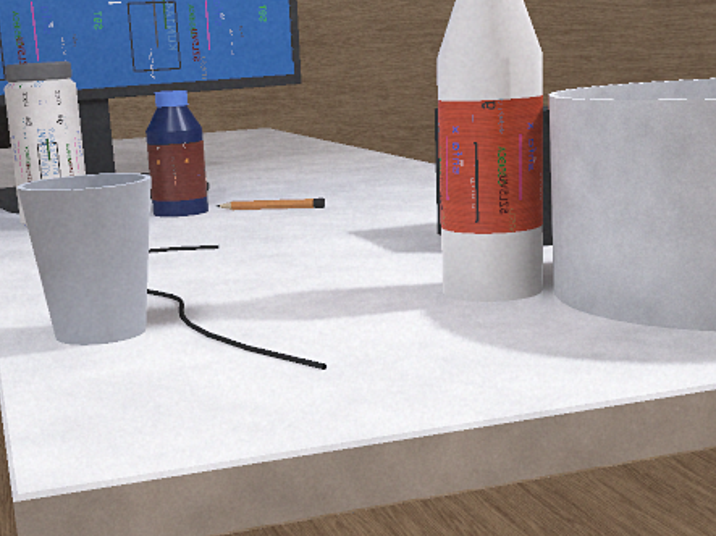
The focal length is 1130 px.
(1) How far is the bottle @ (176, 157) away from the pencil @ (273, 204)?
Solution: About 100 mm apart.
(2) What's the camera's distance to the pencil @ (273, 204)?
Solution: 1064 mm or so.
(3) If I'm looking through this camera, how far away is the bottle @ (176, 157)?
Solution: Close to 1042 mm.
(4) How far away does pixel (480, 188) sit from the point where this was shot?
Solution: Approximately 647 mm.
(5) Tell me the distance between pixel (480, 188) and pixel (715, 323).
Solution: approx 151 mm
